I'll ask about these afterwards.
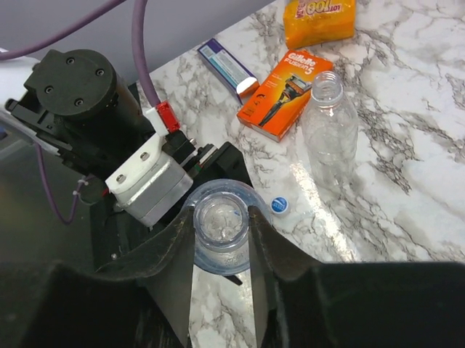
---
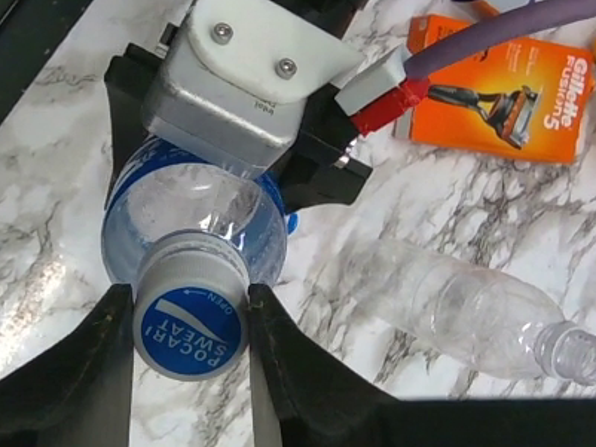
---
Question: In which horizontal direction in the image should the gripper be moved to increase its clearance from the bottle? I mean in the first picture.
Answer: left

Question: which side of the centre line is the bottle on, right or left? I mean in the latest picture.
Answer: left

